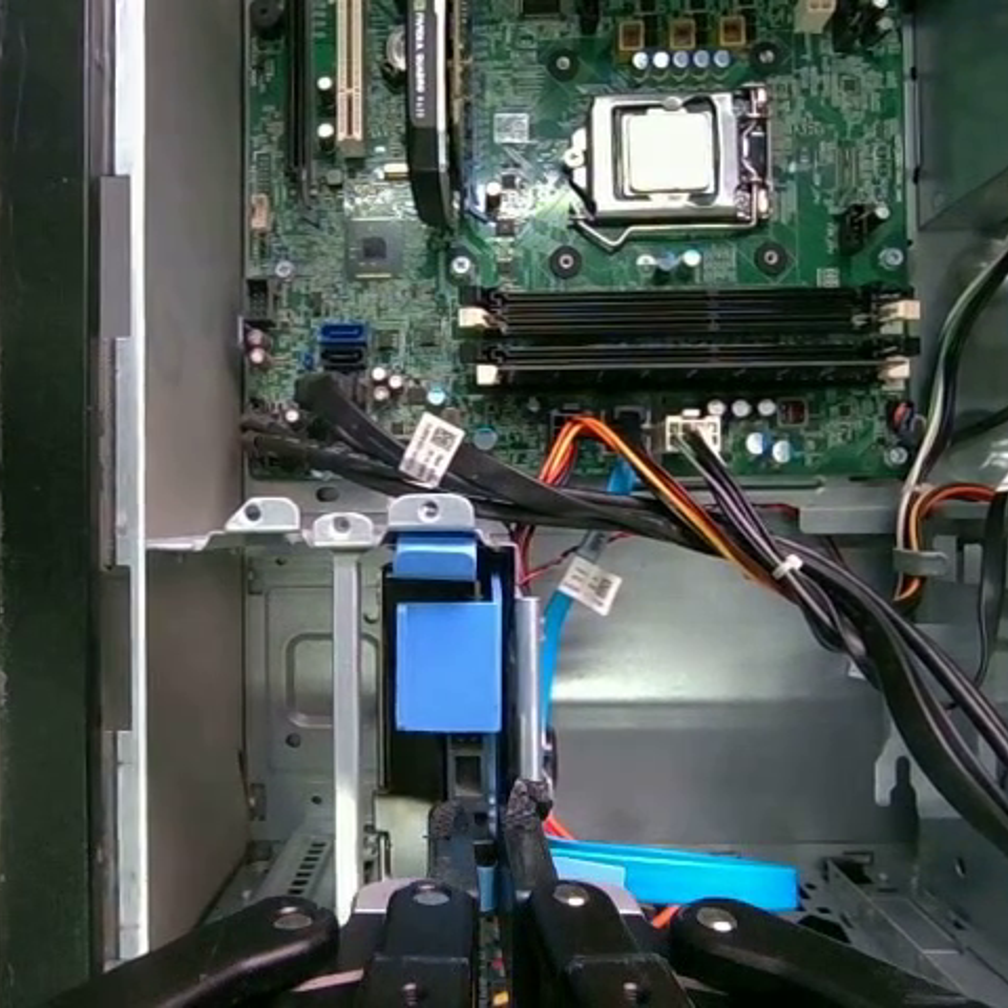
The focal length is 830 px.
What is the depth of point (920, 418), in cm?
29.8
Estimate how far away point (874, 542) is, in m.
0.310
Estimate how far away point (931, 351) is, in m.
0.305
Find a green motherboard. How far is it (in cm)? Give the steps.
Position in the image: (343, 250)
Endpoints: (248, 239), (906, 239)
Size in the image = 906 − 248 = 658 px
True size ≈ 24.3 cm
Distance from the camera = focal length × true size / size in the image = 830 × 24.3 / 658 = 30.7 cm
